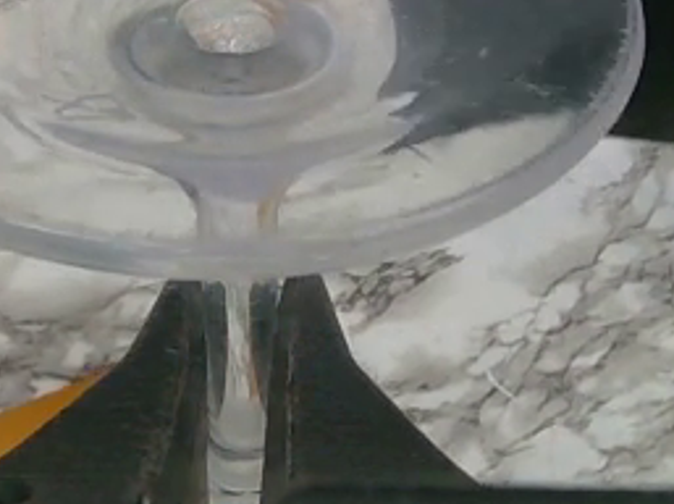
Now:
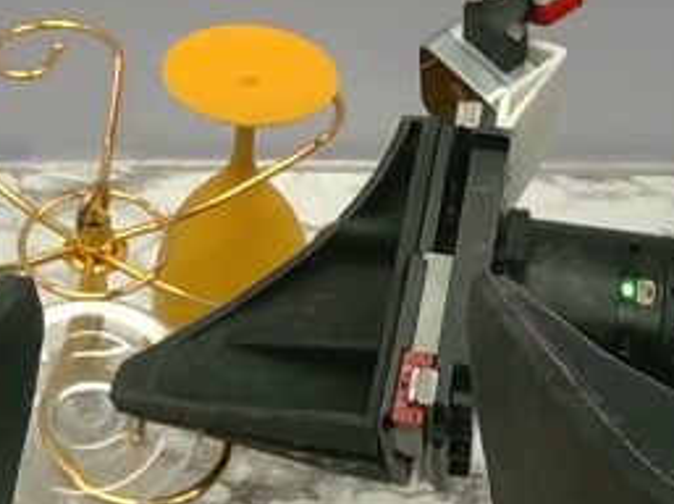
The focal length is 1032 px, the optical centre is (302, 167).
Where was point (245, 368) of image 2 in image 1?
moved
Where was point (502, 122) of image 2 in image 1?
out of view
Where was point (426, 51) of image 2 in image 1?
out of view
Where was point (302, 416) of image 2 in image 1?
moved
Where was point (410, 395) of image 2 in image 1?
out of view
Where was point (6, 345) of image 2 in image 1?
on the gripper
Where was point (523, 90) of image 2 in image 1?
out of view
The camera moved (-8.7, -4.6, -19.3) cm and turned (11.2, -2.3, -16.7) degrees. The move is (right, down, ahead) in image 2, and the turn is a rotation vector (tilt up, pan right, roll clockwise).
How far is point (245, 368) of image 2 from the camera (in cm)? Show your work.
Same point in image 1: it moved, so can't triangulate
Estimated depth: about 29.1 cm
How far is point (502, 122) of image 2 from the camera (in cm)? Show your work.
Same point in image 1: out of view, so can't triangulate
Estimated depth: about 30.1 cm
